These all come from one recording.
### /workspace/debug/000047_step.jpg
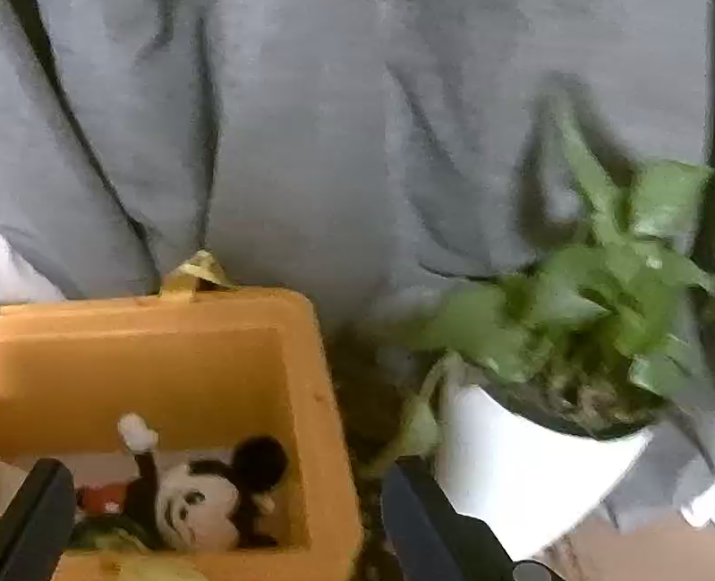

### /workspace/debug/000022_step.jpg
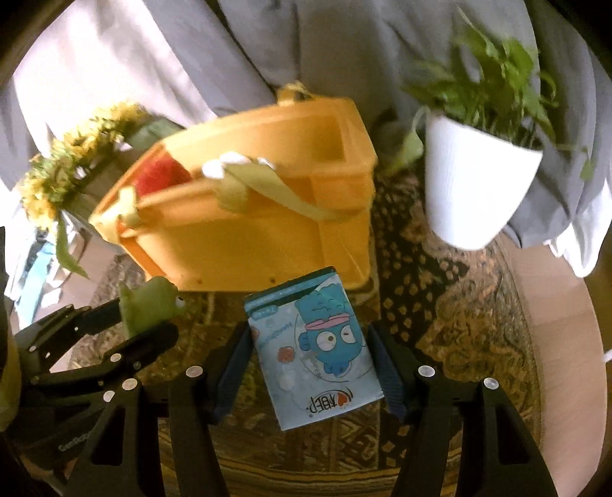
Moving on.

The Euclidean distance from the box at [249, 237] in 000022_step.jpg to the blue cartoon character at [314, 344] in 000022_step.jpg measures 12.9 cm.
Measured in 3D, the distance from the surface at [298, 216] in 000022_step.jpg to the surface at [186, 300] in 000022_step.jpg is 19.0 cm.
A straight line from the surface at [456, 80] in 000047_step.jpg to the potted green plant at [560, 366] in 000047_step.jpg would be 18.7 cm long.
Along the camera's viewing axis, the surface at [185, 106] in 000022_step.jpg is 31.2 cm out.
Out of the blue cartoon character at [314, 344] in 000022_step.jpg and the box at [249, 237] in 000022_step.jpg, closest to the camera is the blue cartoon character.
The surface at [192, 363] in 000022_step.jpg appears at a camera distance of 21.5 cm.
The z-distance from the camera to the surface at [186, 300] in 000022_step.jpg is 26.5 cm.
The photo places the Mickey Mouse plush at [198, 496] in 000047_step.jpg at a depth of 30.0 cm.
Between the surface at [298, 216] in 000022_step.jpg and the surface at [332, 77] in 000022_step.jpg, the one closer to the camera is the surface at [298, 216] in 000022_step.jpg.
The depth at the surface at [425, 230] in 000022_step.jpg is 27.8 cm.
